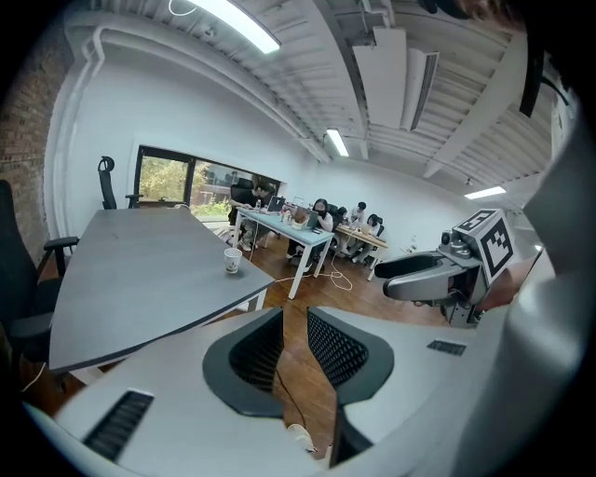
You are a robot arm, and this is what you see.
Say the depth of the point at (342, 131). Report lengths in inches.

114.5 inches

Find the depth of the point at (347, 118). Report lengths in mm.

2300 millimeters

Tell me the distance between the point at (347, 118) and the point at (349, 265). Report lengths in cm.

313.9 centimeters

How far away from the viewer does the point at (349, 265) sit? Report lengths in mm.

2969 millimeters

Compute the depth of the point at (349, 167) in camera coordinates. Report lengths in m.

3.934 meters

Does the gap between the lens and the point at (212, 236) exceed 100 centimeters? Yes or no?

no

